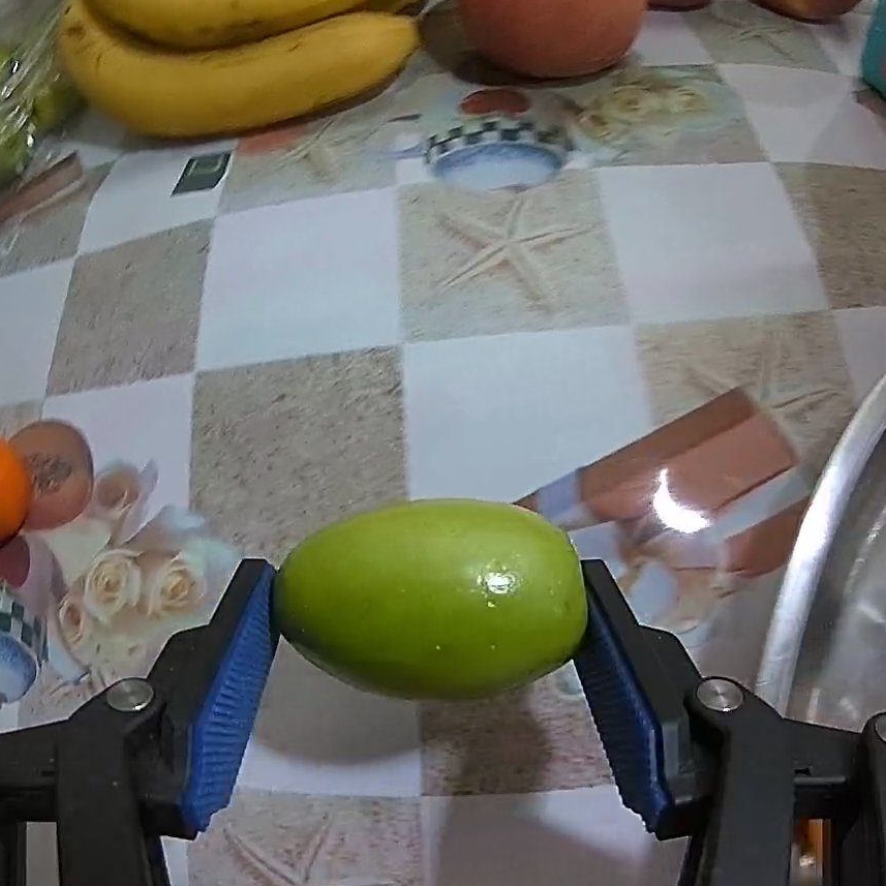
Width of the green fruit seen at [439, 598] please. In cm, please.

3.3

